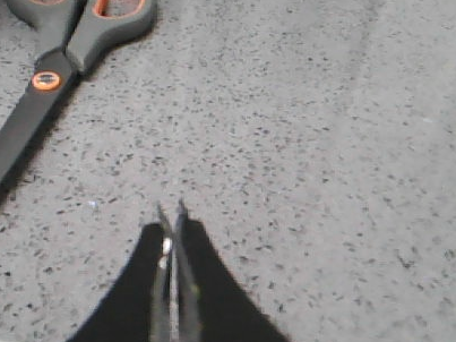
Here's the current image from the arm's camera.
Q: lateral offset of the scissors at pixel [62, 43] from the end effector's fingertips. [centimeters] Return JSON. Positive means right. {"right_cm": -4.8}
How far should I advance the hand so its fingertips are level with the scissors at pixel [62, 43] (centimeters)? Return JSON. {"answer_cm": 14.3}
